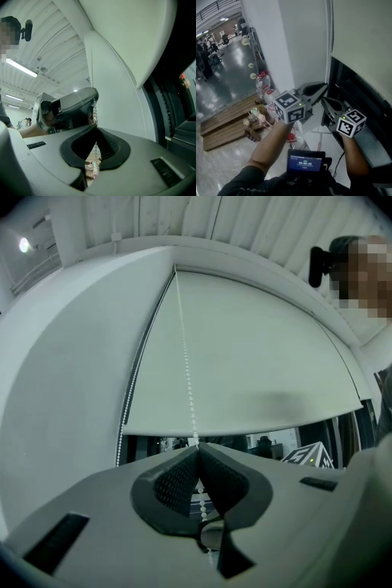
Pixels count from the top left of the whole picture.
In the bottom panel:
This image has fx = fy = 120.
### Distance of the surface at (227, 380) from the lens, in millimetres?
298 millimetres

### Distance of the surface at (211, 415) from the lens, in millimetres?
257 millimetres

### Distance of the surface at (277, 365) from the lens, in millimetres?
352 millimetres

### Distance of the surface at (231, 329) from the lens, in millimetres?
386 millimetres

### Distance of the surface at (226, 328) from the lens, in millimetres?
382 millimetres

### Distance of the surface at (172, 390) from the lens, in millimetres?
268 millimetres

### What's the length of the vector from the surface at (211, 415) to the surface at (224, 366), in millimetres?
145 millimetres

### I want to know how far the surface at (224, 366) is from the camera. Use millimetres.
313 millimetres

